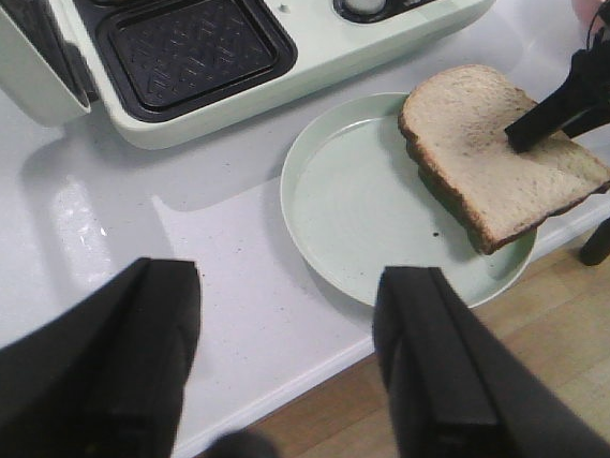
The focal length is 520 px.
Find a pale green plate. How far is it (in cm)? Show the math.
Pixel: (360, 212)
Opposite edges: (307, 126), (476, 305)
Span in the image = sqrt((476 - 307)^2 + (305 - 126)^2) = 246 px
Actual span: about 17.6 cm
Depth = focal length * actual span / span in the image = 520 * 17.6 / 246 = 37.2 cm
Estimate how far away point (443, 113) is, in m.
0.40
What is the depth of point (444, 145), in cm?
38.6
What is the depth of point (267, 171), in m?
0.41
